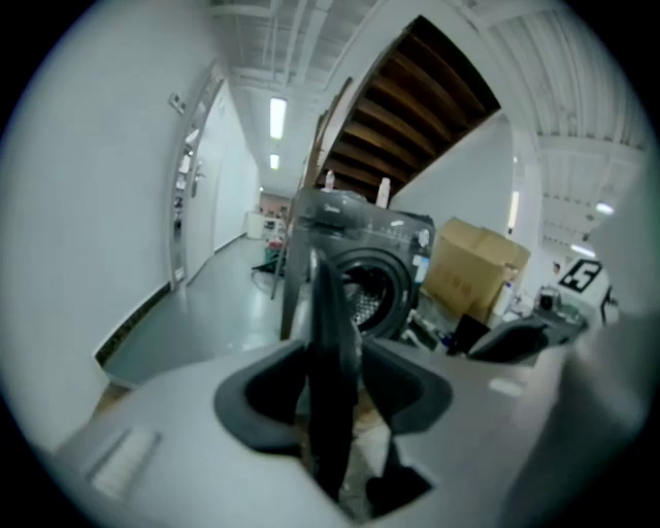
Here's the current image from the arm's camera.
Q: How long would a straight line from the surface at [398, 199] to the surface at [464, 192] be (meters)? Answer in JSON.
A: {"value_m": 1.082}
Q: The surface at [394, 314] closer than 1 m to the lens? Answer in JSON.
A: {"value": true}
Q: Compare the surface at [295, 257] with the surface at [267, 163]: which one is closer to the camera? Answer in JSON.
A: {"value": "surface at [295, 257]"}
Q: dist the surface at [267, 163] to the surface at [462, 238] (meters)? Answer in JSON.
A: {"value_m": 4.459}
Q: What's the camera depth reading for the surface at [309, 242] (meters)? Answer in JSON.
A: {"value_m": 0.470}
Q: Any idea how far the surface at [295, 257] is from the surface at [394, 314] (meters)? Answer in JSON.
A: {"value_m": 0.502}
